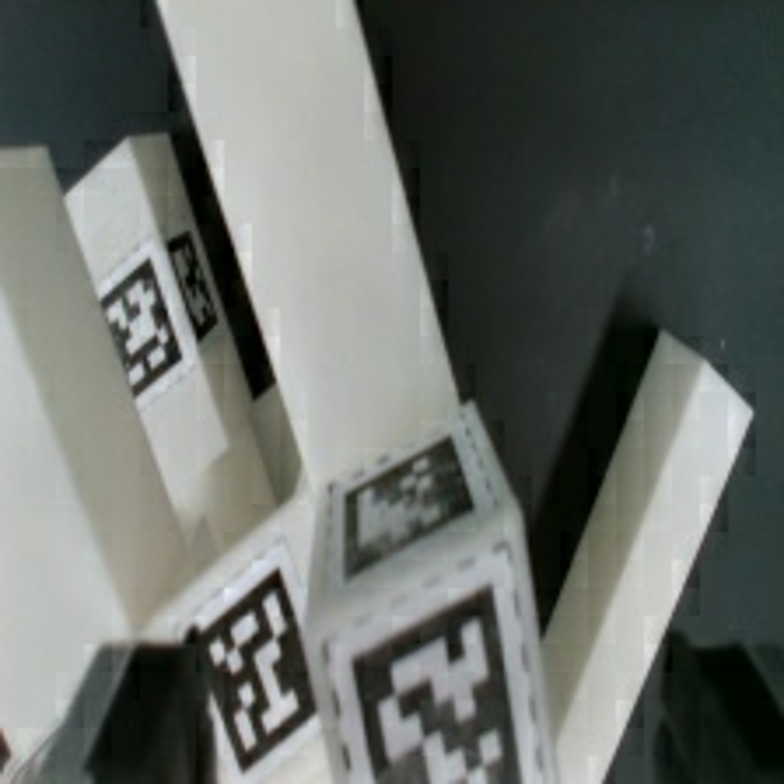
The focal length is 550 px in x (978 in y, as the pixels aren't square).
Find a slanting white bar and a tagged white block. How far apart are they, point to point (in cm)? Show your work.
Slanting white bar: at (684, 432), depth ~ 18.1 cm
Tagged white block: at (421, 635), depth ~ 7.3 cm
Offset across the image ~ 9.1 cm
Depth offset = 18.1 - 7.3 = 10.8 cm
Distance = sqrt(offset across the image**2 + depth offset**2) = sqrt(9.1**2 + 10.8**2) = 14.1 cm
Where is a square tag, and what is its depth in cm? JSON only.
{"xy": [250, 638], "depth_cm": 11.3}
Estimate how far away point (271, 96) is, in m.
0.09
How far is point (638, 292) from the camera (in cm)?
20.4
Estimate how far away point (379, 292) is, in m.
0.10
